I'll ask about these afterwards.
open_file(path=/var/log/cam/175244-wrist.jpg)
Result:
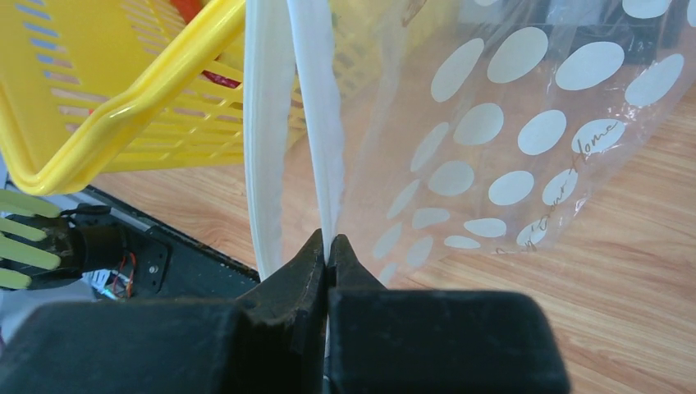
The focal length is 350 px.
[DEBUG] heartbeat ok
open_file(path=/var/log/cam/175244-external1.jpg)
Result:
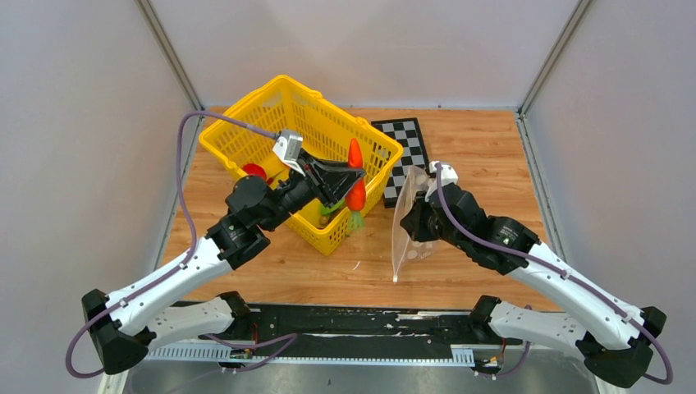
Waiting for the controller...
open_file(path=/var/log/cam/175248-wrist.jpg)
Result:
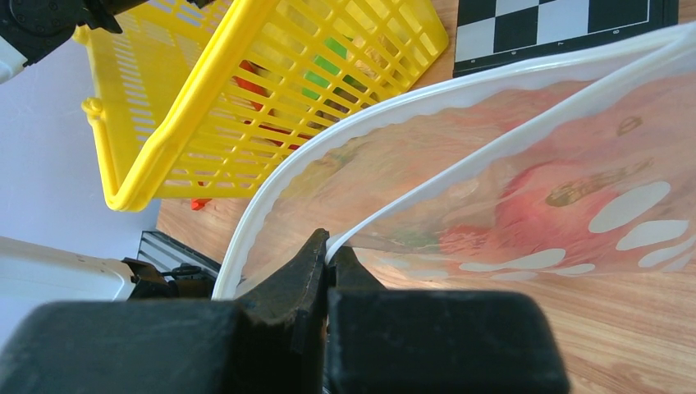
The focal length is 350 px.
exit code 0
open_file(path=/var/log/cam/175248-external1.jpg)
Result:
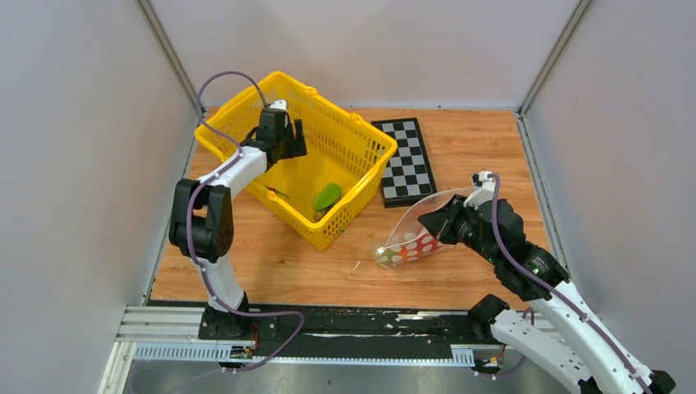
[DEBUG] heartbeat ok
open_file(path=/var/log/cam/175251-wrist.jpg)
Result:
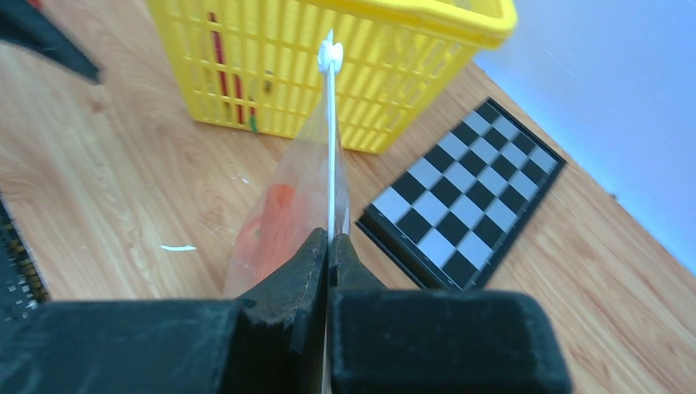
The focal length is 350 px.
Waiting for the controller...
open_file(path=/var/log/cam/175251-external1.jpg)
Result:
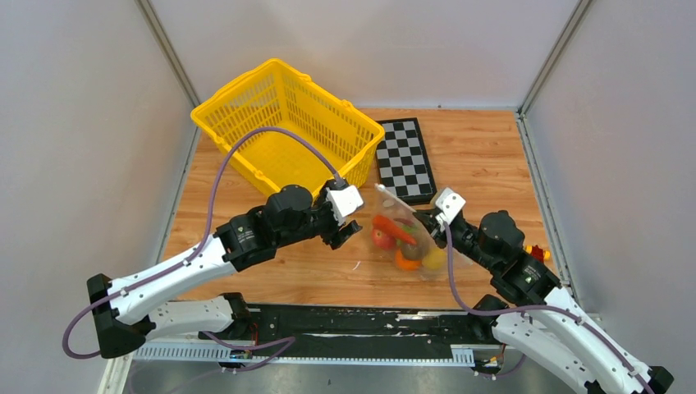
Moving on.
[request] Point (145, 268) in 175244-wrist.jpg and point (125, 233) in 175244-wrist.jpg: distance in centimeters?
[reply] ~6.0 centimeters.
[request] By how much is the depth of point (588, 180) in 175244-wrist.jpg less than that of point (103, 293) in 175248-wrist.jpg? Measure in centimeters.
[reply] 14.2 centimeters.
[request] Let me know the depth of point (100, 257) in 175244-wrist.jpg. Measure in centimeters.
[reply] ~45.8 centimeters.
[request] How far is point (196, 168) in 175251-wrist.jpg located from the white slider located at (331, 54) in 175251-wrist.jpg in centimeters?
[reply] ~29.8 centimeters.
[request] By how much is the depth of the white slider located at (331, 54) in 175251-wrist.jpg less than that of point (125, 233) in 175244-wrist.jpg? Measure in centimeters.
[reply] 33.0 centimeters.
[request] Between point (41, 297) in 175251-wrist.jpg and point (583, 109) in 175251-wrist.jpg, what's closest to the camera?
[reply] Point (41, 297) in 175251-wrist.jpg.
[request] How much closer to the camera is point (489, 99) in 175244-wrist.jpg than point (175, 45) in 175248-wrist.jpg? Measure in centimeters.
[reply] 22.5 centimeters.
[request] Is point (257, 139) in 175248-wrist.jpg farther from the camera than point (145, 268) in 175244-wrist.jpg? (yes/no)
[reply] No.
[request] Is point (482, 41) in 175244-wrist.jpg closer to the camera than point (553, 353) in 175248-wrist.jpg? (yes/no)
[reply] No.
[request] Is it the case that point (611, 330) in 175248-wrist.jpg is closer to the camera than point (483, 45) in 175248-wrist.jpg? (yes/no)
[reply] Yes.
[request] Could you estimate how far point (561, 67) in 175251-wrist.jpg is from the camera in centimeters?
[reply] ~57.1 centimeters.
